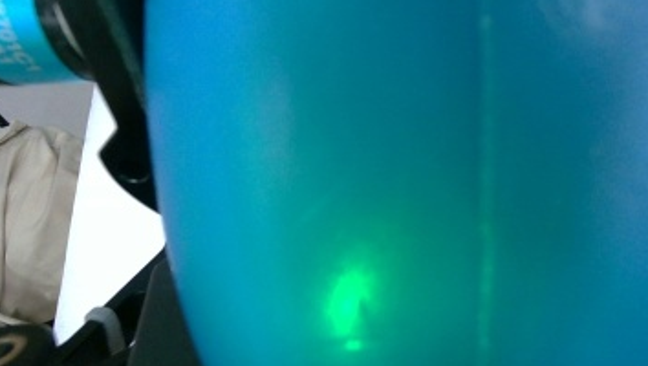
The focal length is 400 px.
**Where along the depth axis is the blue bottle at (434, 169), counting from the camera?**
approx. 1.8 in

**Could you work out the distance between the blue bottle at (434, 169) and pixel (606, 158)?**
approx. 0.8 in

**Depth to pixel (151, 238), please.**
approx. 9.9 in

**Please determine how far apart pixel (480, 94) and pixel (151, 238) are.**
approx. 9.7 in

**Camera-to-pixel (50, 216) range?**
approx. 15.1 in

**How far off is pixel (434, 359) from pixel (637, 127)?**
approx. 1.4 in

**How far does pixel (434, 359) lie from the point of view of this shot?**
approx. 1.9 in

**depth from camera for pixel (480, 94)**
approx. 1.7 in

